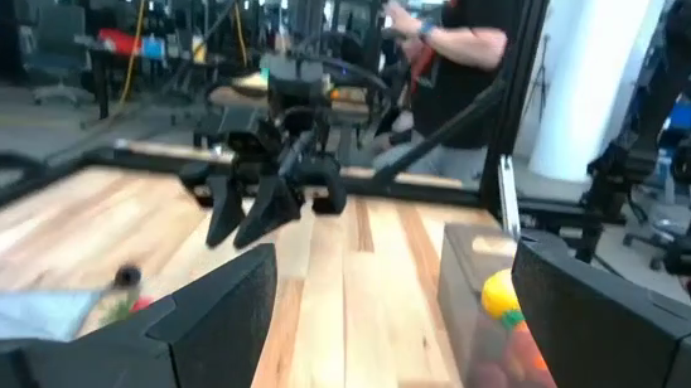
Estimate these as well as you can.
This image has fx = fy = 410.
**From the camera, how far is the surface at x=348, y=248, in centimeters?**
~57.2 centimeters

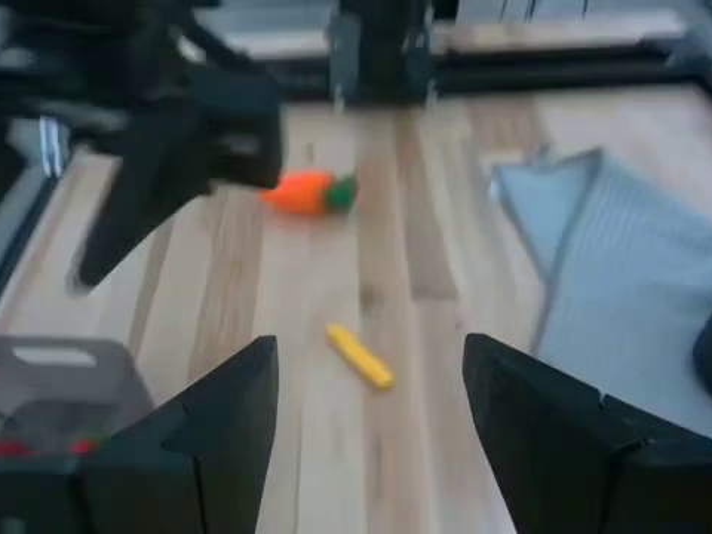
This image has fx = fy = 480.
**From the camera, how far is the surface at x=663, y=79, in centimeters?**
~58.0 centimeters

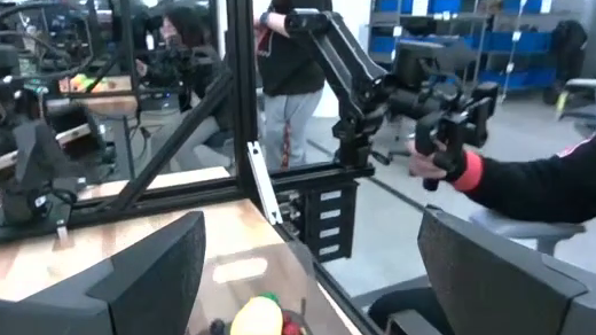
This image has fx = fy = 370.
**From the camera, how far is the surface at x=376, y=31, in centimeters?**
~520.1 centimeters

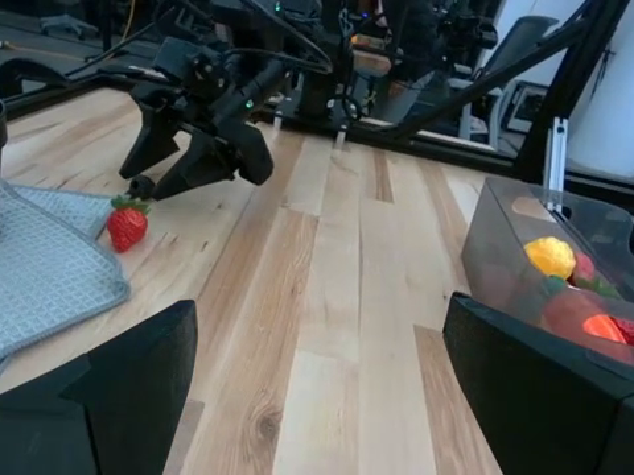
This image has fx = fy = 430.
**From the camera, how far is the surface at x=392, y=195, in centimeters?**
~57.9 centimeters

